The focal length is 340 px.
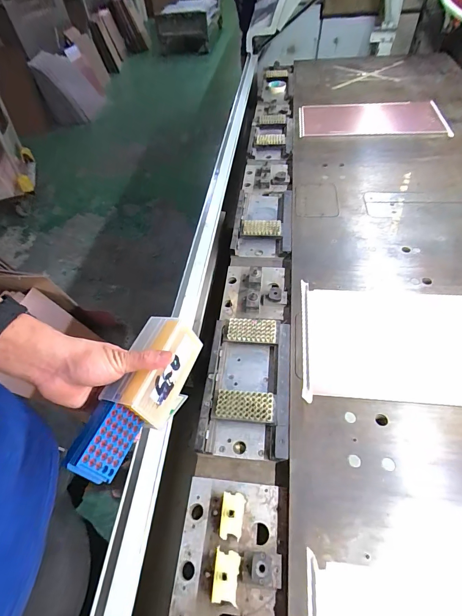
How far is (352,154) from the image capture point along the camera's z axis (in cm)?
111.7

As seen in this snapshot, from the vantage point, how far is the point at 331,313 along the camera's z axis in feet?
2.515

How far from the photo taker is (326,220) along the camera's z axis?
0.928 m

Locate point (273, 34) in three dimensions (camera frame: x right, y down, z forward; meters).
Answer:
(0.231, -1.496, 1.837)

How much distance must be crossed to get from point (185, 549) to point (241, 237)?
27.27 inches

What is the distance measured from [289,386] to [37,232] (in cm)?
240.9

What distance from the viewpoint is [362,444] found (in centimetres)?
56.2

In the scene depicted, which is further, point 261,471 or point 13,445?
point 261,471

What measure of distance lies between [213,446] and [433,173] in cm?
99.7

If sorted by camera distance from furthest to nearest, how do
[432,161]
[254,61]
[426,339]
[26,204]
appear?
1. [26,204]
2. [254,61]
3. [432,161]
4. [426,339]

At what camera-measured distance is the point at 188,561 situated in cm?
50.4

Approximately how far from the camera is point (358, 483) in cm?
52.9

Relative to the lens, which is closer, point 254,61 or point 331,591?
point 331,591

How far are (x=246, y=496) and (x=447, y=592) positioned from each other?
28.9cm

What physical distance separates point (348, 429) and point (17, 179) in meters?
2.724

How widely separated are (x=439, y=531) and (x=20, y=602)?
1.752 ft

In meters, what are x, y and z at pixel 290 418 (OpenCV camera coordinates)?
(0.107, 0.198, 0.601)

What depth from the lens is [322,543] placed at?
485 mm

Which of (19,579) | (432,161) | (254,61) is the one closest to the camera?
(19,579)

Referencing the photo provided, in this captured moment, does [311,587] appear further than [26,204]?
No

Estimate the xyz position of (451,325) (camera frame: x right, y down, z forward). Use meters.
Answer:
(0.471, 0.037, 0.716)

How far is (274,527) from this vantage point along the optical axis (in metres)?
0.517

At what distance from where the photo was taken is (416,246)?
32.46 inches
